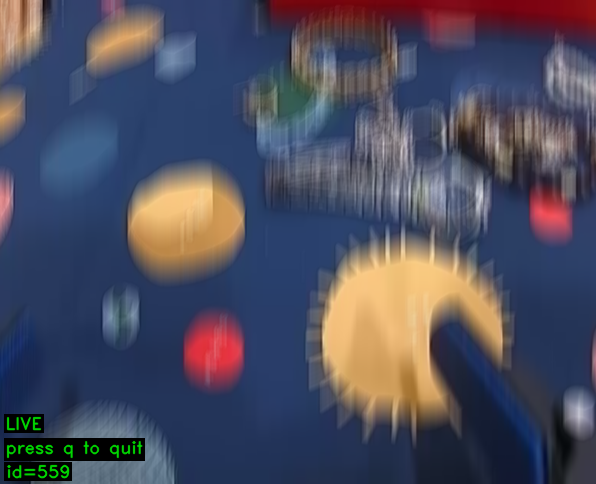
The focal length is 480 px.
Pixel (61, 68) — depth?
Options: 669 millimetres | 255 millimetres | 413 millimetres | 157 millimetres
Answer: 255 millimetres
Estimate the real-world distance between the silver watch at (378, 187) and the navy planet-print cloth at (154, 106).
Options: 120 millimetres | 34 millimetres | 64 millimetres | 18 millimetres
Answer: 120 millimetres
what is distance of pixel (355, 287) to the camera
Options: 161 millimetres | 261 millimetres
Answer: 161 millimetres
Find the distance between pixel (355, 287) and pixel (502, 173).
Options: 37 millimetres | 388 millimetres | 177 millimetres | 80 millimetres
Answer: 80 millimetres
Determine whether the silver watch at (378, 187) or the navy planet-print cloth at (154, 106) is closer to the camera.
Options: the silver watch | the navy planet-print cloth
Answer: the silver watch
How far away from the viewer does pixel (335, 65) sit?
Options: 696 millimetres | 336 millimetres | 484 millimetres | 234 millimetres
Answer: 234 millimetres
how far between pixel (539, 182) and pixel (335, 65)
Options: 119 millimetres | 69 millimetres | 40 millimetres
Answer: 119 millimetres
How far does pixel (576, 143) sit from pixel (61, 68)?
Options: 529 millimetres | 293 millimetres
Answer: 293 millimetres
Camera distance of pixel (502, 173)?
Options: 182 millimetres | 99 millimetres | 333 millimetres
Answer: 182 millimetres
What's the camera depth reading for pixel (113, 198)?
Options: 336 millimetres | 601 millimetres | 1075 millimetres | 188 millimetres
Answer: 188 millimetres
